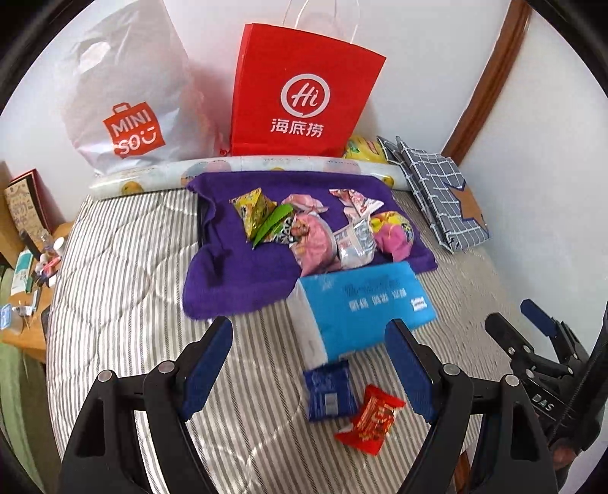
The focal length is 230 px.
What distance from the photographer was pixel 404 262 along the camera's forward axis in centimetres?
28.8

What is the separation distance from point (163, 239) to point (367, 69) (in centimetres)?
41.8

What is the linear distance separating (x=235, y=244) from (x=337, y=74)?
0.320m

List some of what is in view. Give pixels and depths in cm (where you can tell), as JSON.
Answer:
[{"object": "white Miniso bag", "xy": [125, 110]}, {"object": "rolled sheet", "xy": [246, 164], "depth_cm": 34.5}, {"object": "dark blue packet", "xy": [330, 390], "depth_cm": 20.7}, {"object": "cluttered bedside table", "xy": [23, 274]}, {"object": "purple towel", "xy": [236, 274], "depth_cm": 27.3}, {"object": "blue tissue pack", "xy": [365, 304], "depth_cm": 22.7}]

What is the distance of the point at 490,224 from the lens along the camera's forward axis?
1.892ft

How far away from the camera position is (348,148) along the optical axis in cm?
46.7

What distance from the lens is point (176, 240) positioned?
28.1cm

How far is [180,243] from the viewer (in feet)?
0.919

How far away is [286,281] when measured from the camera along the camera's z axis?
0.247m

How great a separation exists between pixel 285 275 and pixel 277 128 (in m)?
0.264

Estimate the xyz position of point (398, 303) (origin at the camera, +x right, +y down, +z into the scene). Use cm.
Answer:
(9.9, 4.9, 24.0)

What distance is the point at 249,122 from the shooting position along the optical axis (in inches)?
13.49

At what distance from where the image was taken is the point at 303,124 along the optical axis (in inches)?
14.57

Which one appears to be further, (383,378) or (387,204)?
(387,204)

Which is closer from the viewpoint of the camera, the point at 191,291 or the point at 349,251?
the point at 191,291

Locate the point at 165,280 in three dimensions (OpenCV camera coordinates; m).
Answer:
(-0.174, 0.026, 0.245)

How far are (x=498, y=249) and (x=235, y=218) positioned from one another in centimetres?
73.6

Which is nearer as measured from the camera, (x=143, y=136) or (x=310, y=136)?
(x=143, y=136)
